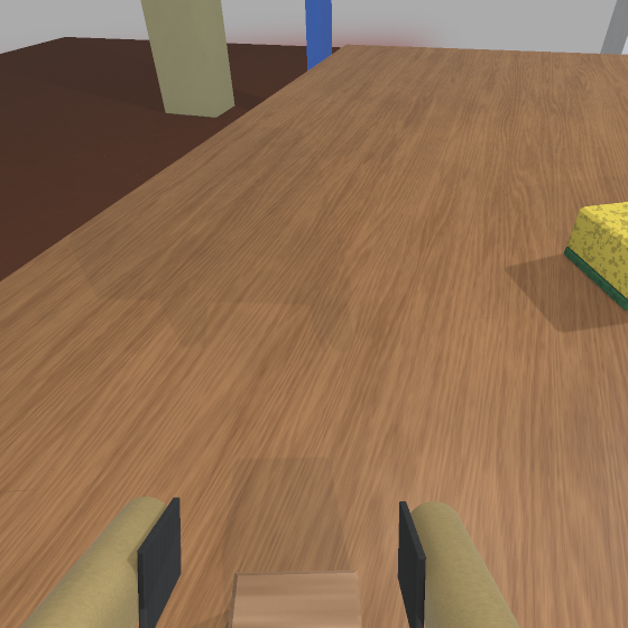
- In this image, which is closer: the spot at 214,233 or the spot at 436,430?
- the spot at 436,430
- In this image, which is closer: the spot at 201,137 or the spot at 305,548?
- the spot at 305,548
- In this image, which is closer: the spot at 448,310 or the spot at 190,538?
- the spot at 190,538
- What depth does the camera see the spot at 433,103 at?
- approximately 23.2in
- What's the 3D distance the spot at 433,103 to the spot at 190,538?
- approximately 22.5in
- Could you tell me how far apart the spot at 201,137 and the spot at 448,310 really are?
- approximately 99.5in
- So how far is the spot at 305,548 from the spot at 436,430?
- approximately 3.1in
